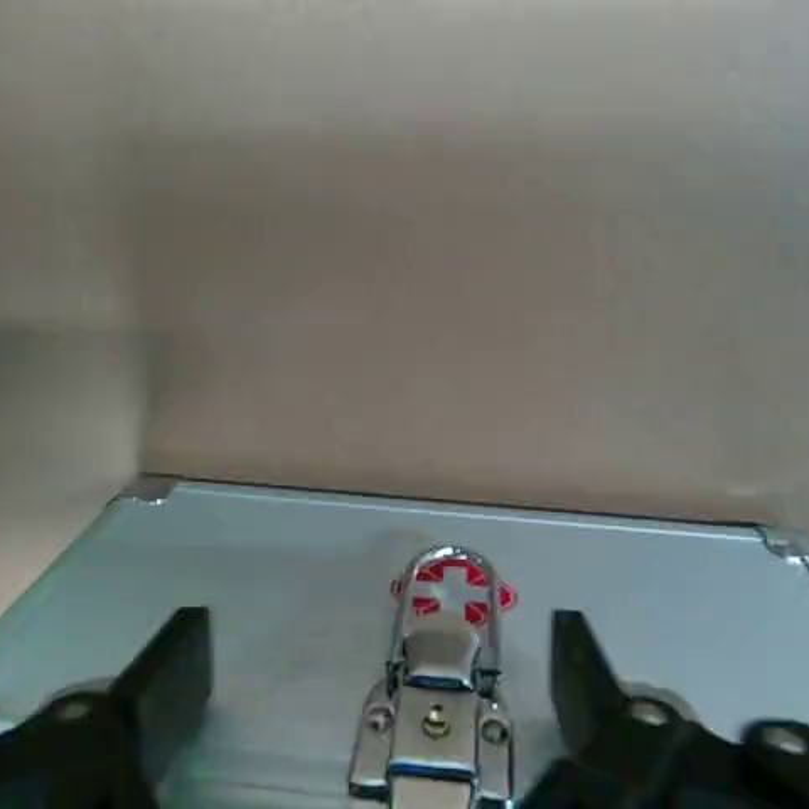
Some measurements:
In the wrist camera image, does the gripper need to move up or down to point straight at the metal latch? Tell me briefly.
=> Direction: down.
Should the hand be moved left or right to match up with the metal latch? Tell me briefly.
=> Looks like right.
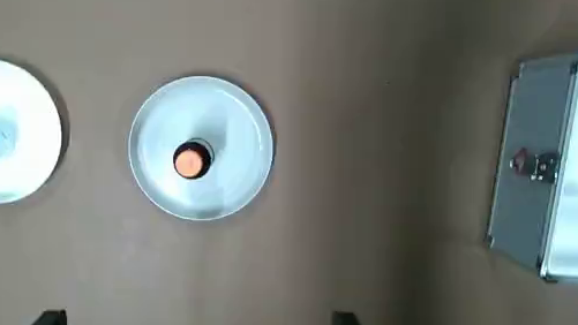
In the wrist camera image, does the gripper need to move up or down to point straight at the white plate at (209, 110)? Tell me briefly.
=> Direction: up.
